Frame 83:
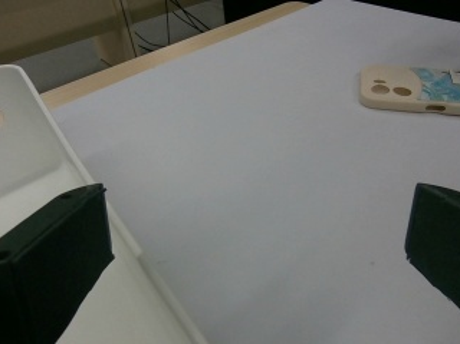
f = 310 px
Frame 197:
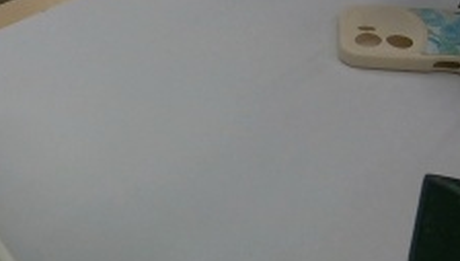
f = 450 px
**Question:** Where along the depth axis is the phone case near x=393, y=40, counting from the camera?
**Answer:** Approximately 35.6 centimetres

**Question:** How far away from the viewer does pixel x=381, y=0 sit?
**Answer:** Approximately 43.0 centimetres

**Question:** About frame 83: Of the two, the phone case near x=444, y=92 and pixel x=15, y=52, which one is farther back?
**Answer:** Pixel x=15, y=52

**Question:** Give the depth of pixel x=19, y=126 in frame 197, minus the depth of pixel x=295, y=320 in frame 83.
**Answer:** 10.4 centimetres

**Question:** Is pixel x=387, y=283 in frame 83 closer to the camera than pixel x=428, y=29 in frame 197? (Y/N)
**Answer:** Y

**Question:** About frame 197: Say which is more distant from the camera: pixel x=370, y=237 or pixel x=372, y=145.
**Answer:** Pixel x=372, y=145

